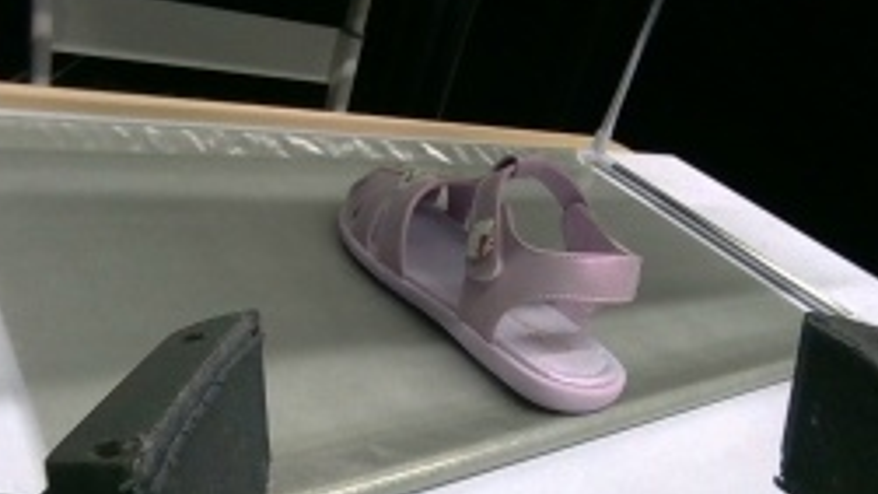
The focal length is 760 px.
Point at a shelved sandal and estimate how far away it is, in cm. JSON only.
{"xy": [508, 296], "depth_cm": 28.6}
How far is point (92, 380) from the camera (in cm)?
24.0
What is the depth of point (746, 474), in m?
0.306
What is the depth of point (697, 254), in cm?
49.5
